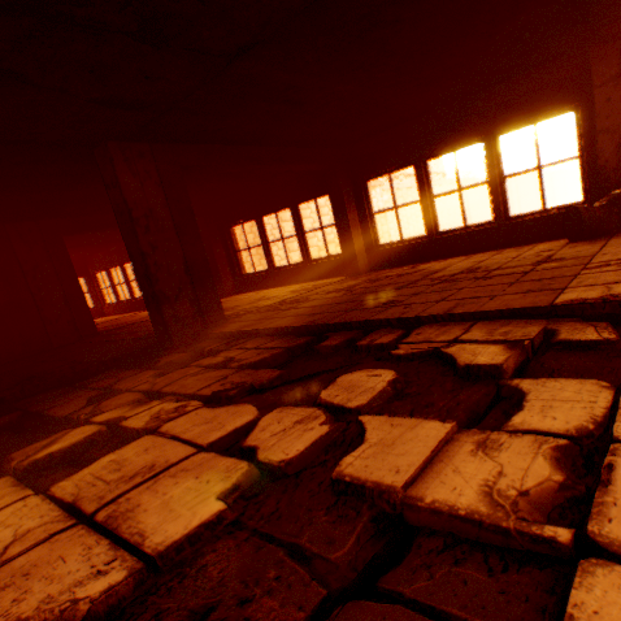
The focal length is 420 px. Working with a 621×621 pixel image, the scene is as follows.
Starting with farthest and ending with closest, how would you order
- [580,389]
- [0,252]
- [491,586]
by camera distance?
[0,252] → [580,389] → [491,586]

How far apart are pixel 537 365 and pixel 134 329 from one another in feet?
28.8

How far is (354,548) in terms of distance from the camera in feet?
4.19

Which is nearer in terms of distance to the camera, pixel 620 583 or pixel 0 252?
pixel 620 583

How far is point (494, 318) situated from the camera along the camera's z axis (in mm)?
3167

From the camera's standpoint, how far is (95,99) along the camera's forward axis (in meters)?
4.38

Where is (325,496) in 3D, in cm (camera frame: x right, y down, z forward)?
(6, 70, 150)

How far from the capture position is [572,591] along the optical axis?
2.79 feet

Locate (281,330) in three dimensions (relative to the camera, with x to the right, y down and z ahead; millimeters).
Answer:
(-317, 255, 4891)

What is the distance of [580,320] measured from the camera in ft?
8.82

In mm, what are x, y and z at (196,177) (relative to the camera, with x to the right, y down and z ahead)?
(-2195, -2591, 8672)

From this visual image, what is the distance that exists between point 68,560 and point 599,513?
1.65 meters

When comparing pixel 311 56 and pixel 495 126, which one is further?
pixel 495 126

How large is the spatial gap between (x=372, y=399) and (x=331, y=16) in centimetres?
341

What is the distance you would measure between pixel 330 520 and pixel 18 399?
4.80 m

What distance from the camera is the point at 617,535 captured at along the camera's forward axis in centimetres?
96

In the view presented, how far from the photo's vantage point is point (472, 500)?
124 centimetres

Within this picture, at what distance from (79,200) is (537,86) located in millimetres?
8287

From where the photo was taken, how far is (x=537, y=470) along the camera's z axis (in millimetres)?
1291

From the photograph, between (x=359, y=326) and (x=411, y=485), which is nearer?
(x=411, y=485)

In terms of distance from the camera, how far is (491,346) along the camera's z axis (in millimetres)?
2423

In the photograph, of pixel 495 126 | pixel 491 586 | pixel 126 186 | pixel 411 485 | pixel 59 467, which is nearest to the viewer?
pixel 491 586

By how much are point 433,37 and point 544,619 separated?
5.26m
